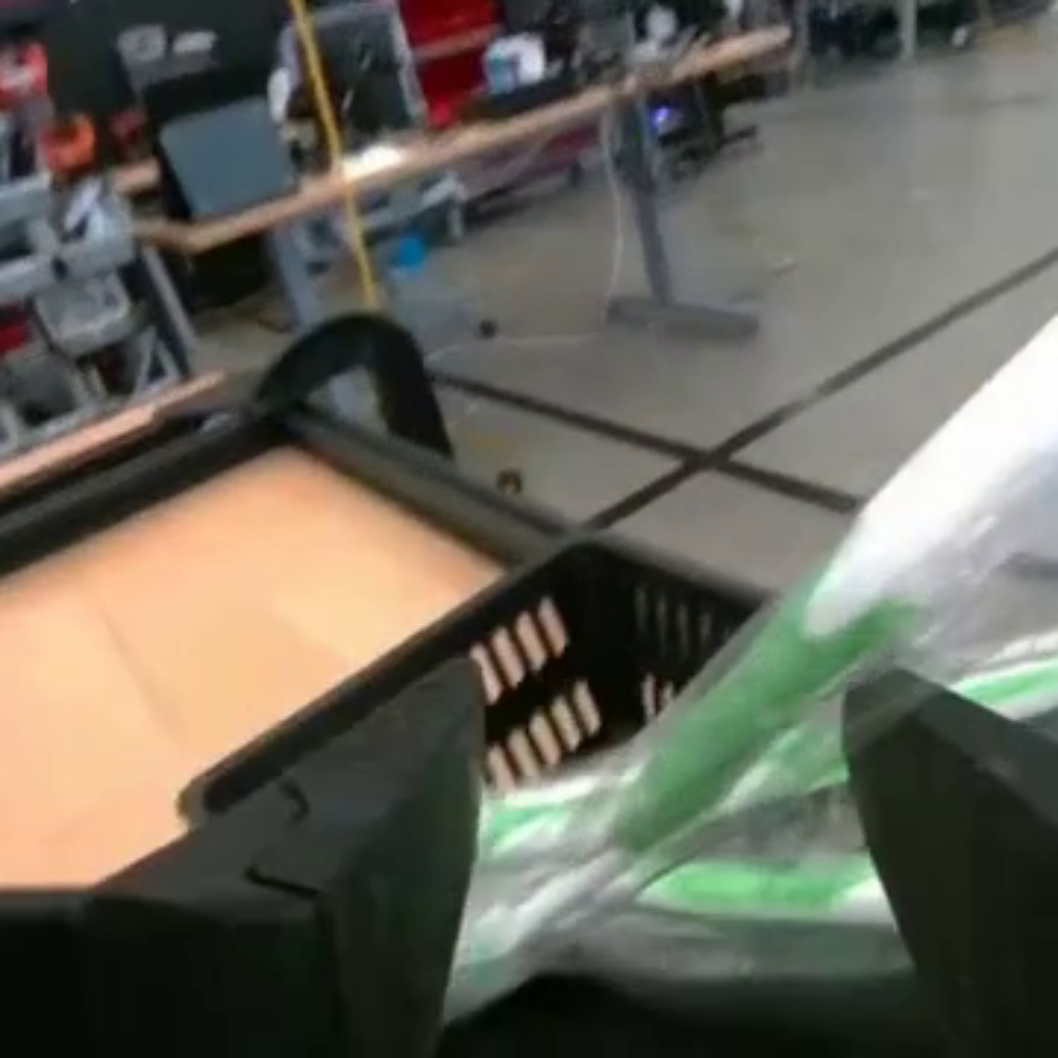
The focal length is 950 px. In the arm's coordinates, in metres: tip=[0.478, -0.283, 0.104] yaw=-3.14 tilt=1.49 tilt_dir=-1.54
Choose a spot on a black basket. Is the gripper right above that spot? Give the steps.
Black basket: at (509, 692)
Where the gripper would land: below the image
Offset right in the image ≈ -0.040 m
Offset up in the image ≈ 0.092 m
Image right, in the arm's axes = (cos(yaw), sin(yaw)) = (cos(-3.14), sin(-3.14)) = (-1.000, -0.002)
Image up, in the arm's axes = (-sin(yaw), cos(yaw)) = (0.002, -1.000)
Move = offset right · image right + offset up · image up = -0.040 · (-1.000, -0.002) + 0.092 · (0.002, -1.000) = (0.040, -0.092) m
Target = tip + move = (0.478, -0.283) + (0.040, -0.092) = (0.518, -0.375) m
Length of the move = √(0.040² + (-0.092)²) = 0.100 m
Lined up (within 0.02 m)? 0.100 ≥ 0.02, so no
